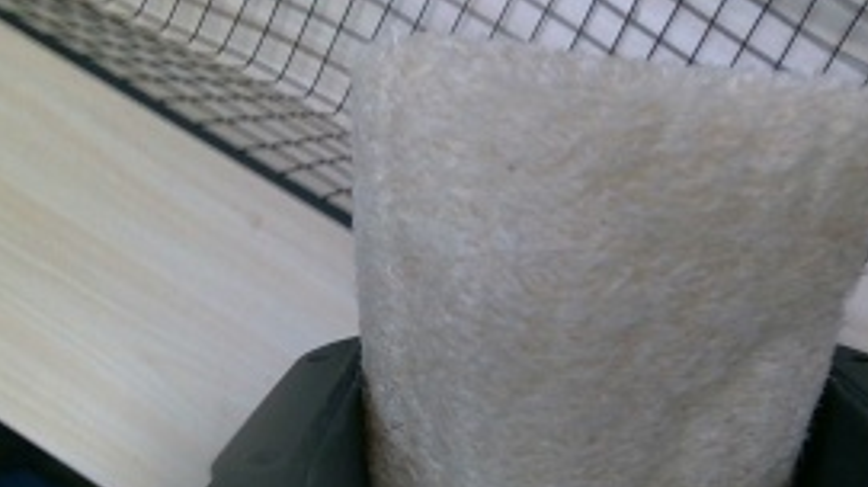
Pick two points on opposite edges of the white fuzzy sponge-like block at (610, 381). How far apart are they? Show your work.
Real size ≈ 4.5 cm
Opposite edges: (366, 354), (812, 405)
Size in the image = √((812 - 366)² + (405 - 354)²) = 449 px
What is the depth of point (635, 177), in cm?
5.5
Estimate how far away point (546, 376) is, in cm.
6.1
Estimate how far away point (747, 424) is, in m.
0.066
